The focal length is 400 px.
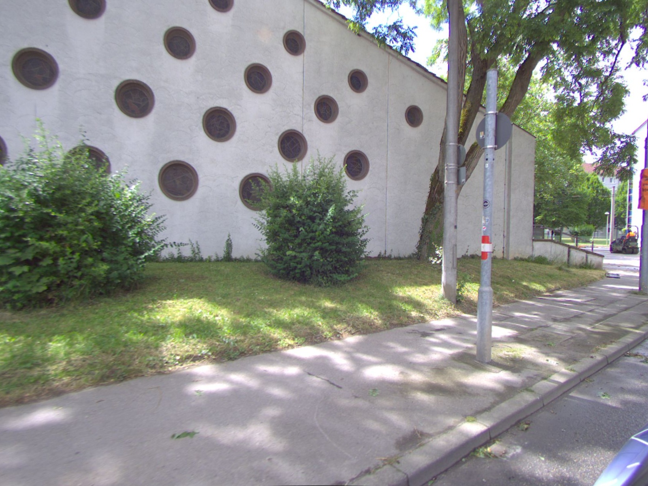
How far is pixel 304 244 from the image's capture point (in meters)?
7.32

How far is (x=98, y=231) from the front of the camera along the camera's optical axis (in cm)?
539

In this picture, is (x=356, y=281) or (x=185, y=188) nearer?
(x=356, y=281)

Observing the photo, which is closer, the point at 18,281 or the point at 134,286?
the point at 18,281

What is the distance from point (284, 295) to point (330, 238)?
4.89 ft

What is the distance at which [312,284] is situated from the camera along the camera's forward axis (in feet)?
23.7

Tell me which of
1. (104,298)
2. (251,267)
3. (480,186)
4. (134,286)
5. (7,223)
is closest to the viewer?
(7,223)

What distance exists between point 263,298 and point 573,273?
1076 centimetres

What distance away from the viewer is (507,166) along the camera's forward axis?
14286 millimetres

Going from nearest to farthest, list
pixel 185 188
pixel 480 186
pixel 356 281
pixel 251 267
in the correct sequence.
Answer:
pixel 356 281 → pixel 251 267 → pixel 185 188 → pixel 480 186

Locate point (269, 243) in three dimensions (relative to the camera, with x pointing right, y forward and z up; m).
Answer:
(-1.09, 8.00, -0.01)

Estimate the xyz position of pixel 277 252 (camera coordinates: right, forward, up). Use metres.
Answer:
(-0.87, 7.50, -0.16)

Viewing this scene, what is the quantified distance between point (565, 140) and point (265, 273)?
38.0 ft

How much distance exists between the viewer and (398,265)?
983 centimetres

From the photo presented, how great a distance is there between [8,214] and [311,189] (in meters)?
4.47

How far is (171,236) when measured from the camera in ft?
33.4

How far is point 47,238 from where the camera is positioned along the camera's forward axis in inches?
185

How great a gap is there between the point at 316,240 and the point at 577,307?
528cm

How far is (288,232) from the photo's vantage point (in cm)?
738

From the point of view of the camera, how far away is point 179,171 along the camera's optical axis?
406 inches

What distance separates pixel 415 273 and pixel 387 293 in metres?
2.09

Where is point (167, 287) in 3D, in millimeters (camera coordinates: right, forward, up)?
(-2376, 6100, -655)

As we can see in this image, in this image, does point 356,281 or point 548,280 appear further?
point 548,280
